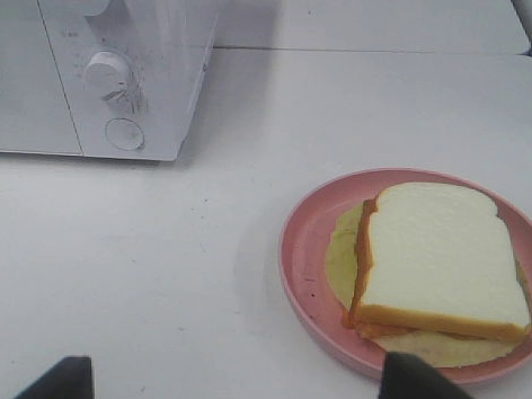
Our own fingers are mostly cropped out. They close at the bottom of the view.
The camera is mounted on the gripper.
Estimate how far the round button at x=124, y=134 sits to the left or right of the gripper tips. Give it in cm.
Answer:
9.3 centimeters left, more or less.
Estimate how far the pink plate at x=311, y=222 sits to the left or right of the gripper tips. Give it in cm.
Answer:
7.2 centimeters right, more or less.
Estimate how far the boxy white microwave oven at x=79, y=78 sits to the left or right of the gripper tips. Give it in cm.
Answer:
12.3 centimeters left, more or less.
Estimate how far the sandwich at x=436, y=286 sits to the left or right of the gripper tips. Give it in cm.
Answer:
14.2 centimeters right, more or less.
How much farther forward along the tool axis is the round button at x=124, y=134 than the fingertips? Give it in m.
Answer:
0.422 meters along the approach axis.
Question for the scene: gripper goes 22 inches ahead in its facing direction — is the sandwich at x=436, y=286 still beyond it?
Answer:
no
